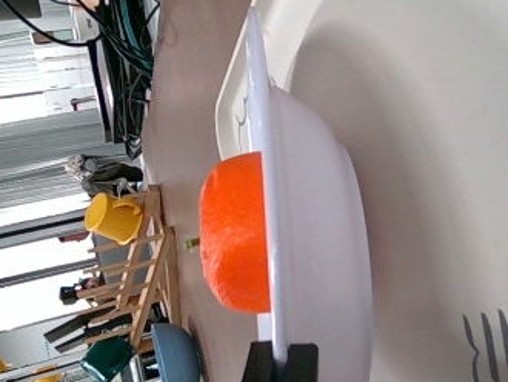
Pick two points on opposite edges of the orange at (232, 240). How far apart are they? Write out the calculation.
Actual size ≈ 6.2 cm
Opposite edges: (229, 158), (236, 308)
Size in the image = sqrt((236 - 229)^2 + (308 - 158)^2) = 150 px
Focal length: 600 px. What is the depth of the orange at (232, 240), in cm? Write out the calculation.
Depth = focal length * actual size / size in the image = 600 * 6.2 / 150 = 24.8 cm
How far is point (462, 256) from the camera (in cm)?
20.1
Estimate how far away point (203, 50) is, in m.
0.527
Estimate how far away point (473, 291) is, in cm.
19.9
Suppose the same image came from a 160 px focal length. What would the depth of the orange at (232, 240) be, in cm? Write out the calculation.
Depth = focal length * actual size / size in the image = 160 * 6.2 / 150 = 6.6 cm
